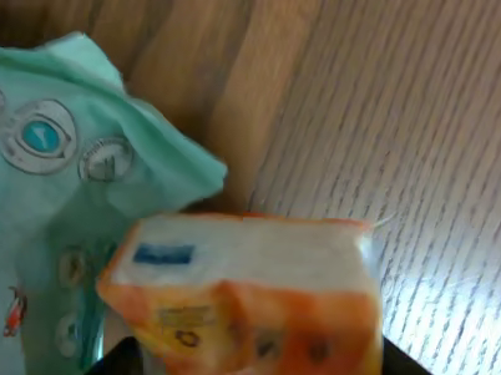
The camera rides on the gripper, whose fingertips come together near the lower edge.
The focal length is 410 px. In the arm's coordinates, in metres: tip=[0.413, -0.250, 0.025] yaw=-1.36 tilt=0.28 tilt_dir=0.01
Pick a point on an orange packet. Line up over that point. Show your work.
Orange packet: at (256, 312)
Spot straight below the gripper: (238, 369)
Error right in the image ≈ 0.001 m
Error up in the image ≈ 0.021 m
Image right, in the arm's axes = (cos(yaw), sin(yaw)) = (cos(-1.36), sin(-1.36)) = (0.209, -0.978)
Image up, in the arm's axes = (-sin(yaw), cos(yaw)) = (0.978, 0.209)
Move = error right * image right + error up * image up = 0.001 * (0.209, -0.978) + 0.021 * (0.978, 0.209) = (0.021, 0.003) m
New position = tip + move = (0.413, -0.250) + (0.021, 0.003) = (0.434, -0.247) m
Length of the move = sqrt(0.021^2 + 0.003^2) = 0.021 m
Lined up before moving (within 0.02 m)? 0.021 >= 0.02, so no
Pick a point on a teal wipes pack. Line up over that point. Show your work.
Teal wipes pack: at (33, 186)
Spot straight below the gripper: (238, 369)
Error right in the image ≈ -0.045 m
Error up in the image ≈ 0.043 m
Image right, in the arm's axes = (cos(yaw), sin(yaw)) = (cos(-1.36), sin(-1.36)) = (0.209, -0.978)
Image up, in the arm's axes = (-sin(yaw), cos(yaw)) = (0.978, 0.209)
Move = error right * image right + error up * image up = -0.045 * (0.209, -0.978) + 0.043 * (0.978, 0.209) = (0.033, 0.053) m
New position = tip + move = (0.413, -0.250) + (0.033, 0.053) = (0.446, -0.197) m
Length of the move = sqrt(0.033^2 + 0.053^2) = 0.062 m
Lined up before moving (within 0.02 m)? 0.062 >= 0.02, so no
